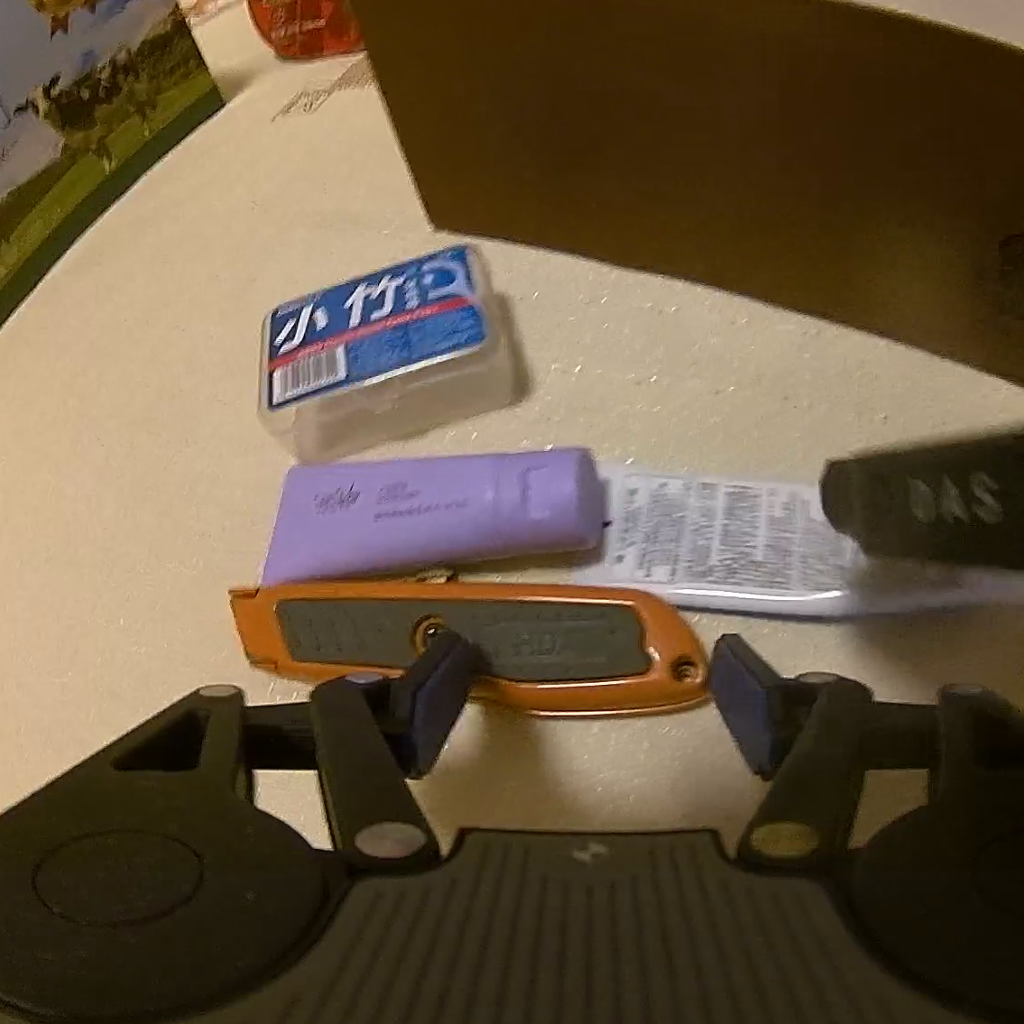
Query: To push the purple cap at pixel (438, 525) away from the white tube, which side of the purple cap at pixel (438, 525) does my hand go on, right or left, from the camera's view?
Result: right
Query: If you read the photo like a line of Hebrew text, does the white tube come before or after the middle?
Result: before
